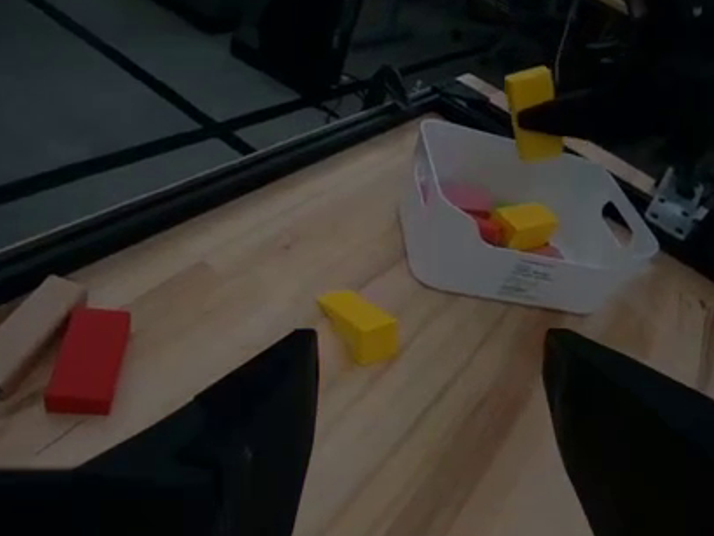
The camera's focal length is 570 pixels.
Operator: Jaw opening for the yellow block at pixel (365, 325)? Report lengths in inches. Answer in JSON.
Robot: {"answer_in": 1.3}
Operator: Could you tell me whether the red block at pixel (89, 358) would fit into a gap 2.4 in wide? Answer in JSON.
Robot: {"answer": true}
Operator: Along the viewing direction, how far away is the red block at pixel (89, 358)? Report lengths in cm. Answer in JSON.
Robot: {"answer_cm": 30.1}
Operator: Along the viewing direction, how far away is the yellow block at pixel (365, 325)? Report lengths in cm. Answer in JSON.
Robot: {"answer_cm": 37.3}
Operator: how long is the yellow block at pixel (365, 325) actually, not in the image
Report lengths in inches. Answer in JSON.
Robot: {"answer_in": 2.3}
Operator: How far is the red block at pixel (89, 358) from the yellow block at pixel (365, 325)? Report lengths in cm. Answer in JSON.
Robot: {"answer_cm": 16.3}
